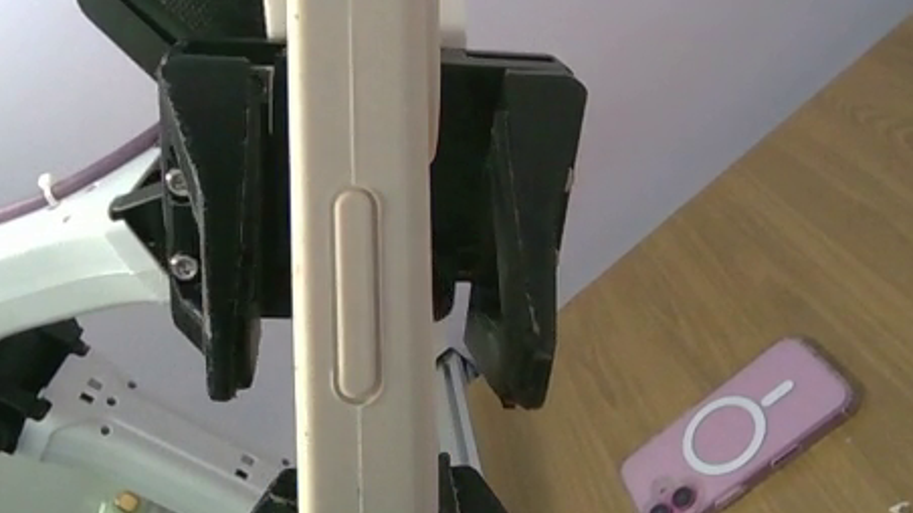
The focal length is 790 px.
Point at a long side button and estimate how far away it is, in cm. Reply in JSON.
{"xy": [358, 295], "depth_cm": 6.5}
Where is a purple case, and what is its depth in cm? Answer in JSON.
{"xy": [736, 437], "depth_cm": 48.7}
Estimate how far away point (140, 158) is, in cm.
37.0
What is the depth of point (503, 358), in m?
0.142
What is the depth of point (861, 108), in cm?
60.8
